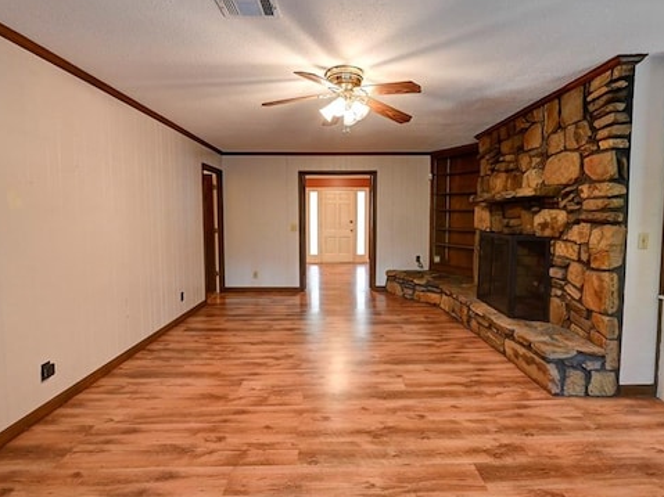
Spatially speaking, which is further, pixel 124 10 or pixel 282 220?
pixel 282 220

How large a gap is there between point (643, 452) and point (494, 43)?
96.7 inches

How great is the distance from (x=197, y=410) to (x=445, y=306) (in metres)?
3.33

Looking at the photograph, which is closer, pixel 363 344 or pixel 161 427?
pixel 161 427

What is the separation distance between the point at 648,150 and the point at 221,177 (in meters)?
5.30

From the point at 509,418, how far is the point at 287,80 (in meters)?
2.79

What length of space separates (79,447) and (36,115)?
77.7 inches

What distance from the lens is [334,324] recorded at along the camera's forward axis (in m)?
4.29

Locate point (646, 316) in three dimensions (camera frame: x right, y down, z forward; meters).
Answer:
(2.20, 0.47, 2.54)

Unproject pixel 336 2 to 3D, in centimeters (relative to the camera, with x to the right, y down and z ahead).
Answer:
(2, -119, 173)

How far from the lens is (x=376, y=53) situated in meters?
2.25

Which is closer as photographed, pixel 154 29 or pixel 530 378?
pixel 154 29

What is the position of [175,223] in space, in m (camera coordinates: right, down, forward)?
(-1.81, -0.30, 4.28)

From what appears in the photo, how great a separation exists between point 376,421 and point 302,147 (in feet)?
13.6

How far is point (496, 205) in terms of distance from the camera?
4177 millimetres

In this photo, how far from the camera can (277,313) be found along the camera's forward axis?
4801 mm

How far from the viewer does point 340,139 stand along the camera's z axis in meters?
4.85

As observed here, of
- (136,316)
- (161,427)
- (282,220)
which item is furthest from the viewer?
(282,220)

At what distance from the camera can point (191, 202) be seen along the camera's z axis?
4.76 m

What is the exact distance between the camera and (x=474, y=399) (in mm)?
2574

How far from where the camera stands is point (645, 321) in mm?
2539

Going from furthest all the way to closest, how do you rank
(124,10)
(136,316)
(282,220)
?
1. (282,220)
2. (136,316)
3. (124,10)

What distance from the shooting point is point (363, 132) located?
4.49 m
